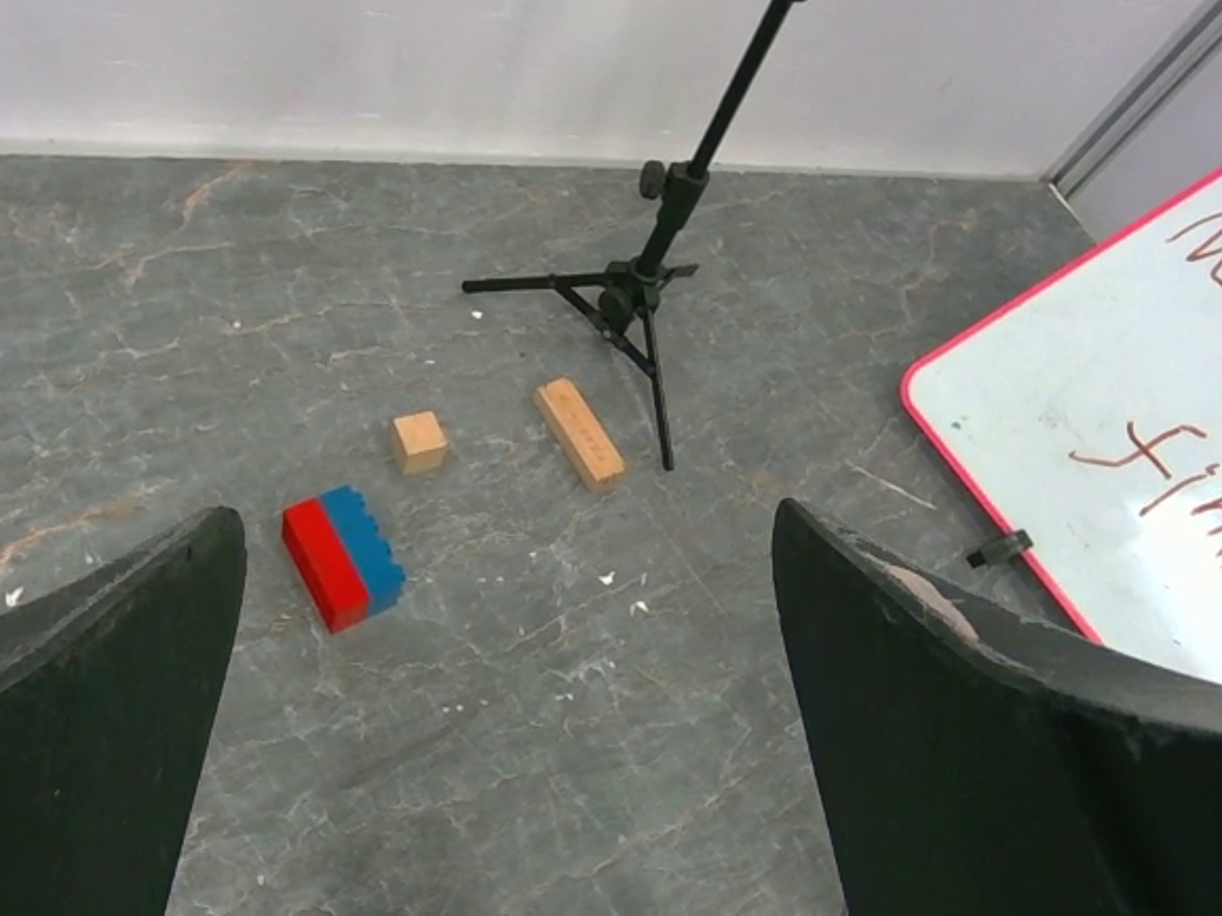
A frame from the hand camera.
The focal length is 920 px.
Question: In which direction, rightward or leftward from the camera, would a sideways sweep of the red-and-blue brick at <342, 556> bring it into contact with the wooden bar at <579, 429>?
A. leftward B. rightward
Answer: B.

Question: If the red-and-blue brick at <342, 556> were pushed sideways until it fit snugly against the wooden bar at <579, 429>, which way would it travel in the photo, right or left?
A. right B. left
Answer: A.

